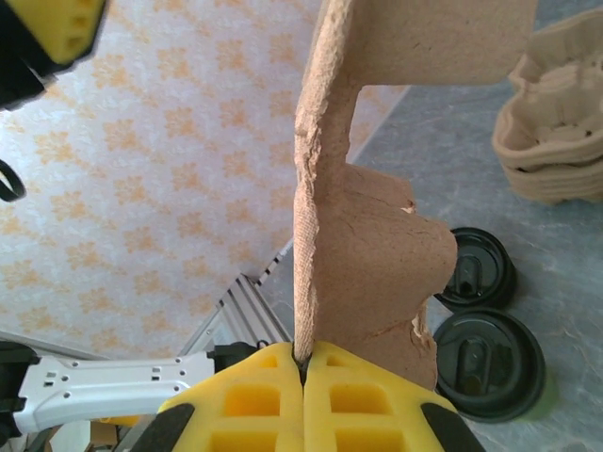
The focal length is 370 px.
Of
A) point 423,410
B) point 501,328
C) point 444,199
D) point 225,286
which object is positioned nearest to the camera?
point 423,410

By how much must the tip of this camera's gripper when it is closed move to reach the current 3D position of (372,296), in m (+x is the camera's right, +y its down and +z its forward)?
(0.018, -0.016, 0.006)

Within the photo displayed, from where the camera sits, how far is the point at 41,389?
1.222ft

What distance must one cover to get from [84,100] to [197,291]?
0.405m

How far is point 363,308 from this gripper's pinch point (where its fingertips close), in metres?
0.020

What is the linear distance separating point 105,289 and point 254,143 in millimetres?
386

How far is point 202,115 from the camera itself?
2.071 feet

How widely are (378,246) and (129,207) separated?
2.067 ft

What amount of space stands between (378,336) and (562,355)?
34.0 cm

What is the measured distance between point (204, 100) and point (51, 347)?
52.1cm

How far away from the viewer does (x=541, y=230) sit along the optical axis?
416 millimetres

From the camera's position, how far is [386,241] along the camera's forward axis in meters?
0.097

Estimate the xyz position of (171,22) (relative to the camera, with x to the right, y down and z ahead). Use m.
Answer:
(-0.205, -0.307, 0.557)

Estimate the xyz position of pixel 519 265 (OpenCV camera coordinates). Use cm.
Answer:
(24.3, 4.8, 41.4)

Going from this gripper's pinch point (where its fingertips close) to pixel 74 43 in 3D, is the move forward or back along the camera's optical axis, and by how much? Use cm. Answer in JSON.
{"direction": "forward", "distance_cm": 8.1}

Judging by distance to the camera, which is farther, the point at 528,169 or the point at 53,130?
the point at 53,130

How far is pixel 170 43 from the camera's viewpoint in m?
0.569

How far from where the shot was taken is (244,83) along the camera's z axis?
64.4 cm

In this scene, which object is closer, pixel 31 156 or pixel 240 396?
pixel 240 396

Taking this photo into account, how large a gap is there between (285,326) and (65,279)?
1.276 ft

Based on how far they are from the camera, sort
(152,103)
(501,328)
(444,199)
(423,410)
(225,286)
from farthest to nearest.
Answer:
(225,286) > (152,103) > (444,199) > (501,328) > (423,410)

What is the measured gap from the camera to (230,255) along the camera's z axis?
0.765 metres

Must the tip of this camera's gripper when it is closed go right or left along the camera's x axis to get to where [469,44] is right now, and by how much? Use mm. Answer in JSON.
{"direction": "right", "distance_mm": 35}

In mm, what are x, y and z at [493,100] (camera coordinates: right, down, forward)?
(284, -185, 552)

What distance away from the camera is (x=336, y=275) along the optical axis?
0.090m

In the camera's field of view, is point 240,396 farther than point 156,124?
No

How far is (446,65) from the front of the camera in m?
0.082
